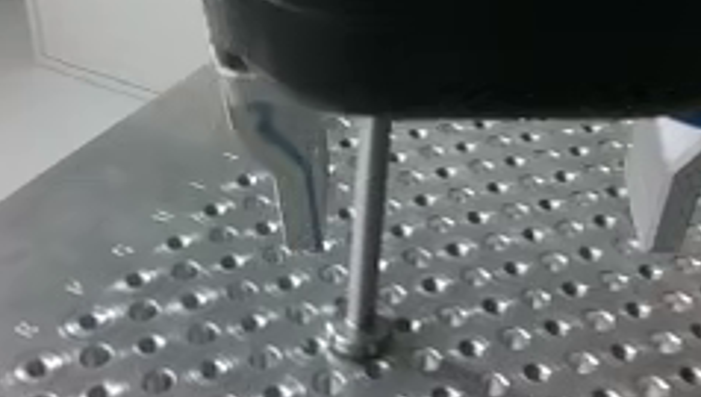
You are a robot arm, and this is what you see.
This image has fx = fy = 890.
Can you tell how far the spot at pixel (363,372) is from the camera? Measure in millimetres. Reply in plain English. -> The photo places the spot at pixel (363,372) at a depth of 250 mm.
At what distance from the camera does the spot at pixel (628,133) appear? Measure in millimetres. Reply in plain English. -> From the viewpoint of this photo, the spot at pixel (628,133) is 356 mm away.
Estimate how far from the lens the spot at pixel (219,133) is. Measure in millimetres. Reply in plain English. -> The estimated depth of the spot at pixel (219,133) from the camera is 344 mm.
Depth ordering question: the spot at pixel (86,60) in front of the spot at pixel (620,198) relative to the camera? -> No
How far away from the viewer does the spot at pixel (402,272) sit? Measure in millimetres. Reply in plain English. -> The range from the camera to the spot at pixel (402,272) is 283 mm.
